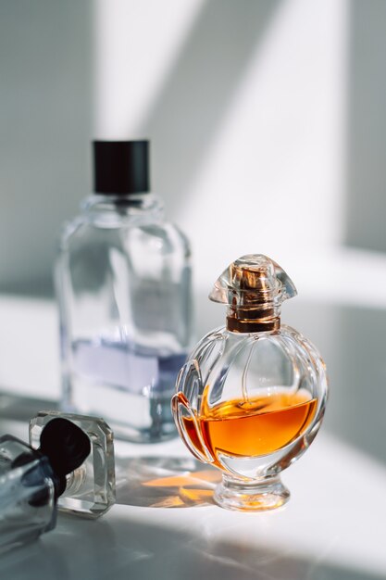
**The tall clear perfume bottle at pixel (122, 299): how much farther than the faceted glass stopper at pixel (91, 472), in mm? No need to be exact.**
123 mm

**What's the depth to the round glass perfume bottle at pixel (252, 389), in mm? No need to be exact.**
573 mm

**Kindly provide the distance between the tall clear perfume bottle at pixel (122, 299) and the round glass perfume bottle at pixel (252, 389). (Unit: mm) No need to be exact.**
135 mm

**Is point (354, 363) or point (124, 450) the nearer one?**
Point (124, 450)

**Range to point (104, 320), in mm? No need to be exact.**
686 mm

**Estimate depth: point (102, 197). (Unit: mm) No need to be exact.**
672 mm

